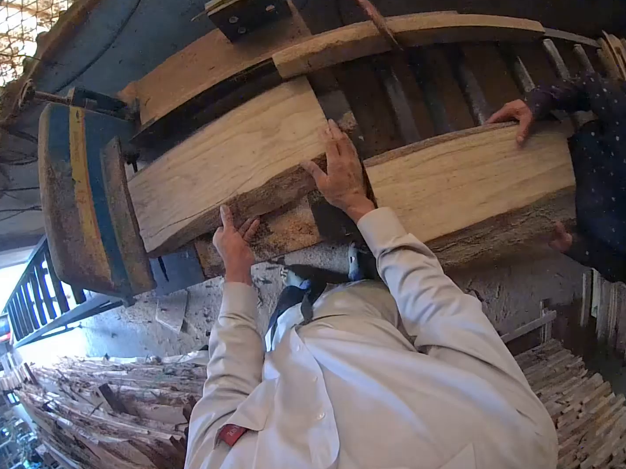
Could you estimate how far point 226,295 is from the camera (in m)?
0.487

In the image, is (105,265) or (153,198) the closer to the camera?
(105,265)

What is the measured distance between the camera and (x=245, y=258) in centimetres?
52.8

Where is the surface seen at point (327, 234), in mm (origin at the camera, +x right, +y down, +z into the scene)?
(79, -2, 1497)

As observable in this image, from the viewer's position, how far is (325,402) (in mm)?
253

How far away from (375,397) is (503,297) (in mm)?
1604

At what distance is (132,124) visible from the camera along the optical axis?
59.8 centimetres

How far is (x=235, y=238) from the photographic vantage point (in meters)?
0.537

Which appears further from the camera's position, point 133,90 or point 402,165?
point 133,90

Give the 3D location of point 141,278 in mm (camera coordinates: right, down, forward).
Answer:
(-366, 88, 485)

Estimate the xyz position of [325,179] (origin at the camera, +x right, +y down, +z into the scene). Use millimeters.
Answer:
(24, -104, 497)

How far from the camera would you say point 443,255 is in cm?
52.3

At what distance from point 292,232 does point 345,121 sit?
0.270m

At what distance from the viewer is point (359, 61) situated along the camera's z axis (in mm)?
517

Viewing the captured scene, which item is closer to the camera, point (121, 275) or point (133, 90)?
point (121, 275)

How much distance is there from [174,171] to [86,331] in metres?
3.031

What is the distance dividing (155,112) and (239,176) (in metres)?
0.357

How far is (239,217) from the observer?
1.903 ft

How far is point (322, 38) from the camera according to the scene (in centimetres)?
43.8

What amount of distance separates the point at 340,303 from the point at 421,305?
205 mm

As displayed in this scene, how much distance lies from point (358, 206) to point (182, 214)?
0.394 metres
